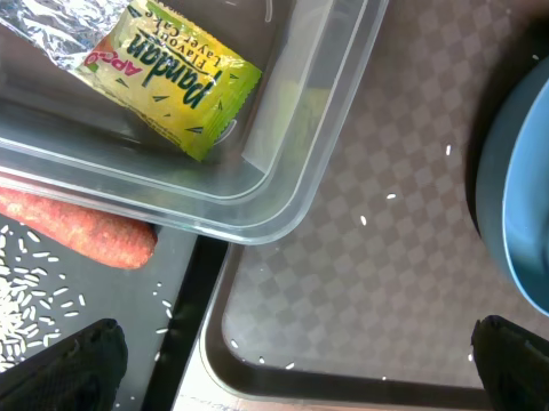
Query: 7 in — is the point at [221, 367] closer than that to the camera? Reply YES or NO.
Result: NO
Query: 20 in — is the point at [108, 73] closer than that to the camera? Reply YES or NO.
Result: YES
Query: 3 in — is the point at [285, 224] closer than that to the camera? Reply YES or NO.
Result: NO
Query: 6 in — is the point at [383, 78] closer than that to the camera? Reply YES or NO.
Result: NO
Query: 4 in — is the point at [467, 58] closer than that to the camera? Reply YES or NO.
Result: NO
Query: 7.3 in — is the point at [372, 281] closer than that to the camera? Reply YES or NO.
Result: NO
